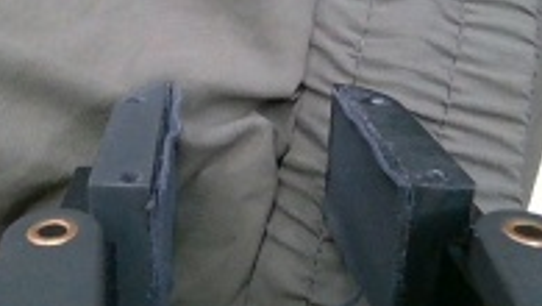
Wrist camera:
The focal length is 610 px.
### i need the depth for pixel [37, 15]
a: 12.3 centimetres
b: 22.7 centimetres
a

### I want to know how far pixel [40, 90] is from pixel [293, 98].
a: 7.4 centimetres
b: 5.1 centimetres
b

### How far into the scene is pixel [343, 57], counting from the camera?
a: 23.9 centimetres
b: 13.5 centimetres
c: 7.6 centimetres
b

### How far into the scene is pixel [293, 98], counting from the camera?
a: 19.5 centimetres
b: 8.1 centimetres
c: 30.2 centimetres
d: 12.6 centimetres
d

